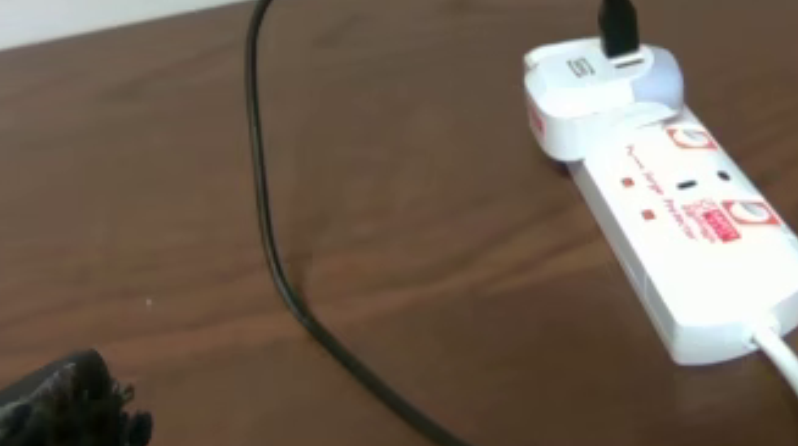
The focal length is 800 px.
> you're the gripper. is the thin black charger at pixel (x=257, y=137) less than 20 centimetres from your fingertips? True or false?
false
> What's the remaining forward stroke to the narrow white power strip at pixel (x=706, y=208)? Report lengths in centimeters.
19.8
> Test item: indicate whether the narrow white power strip at pixel (x=706, y=208) is located left or right of the gripper.
right
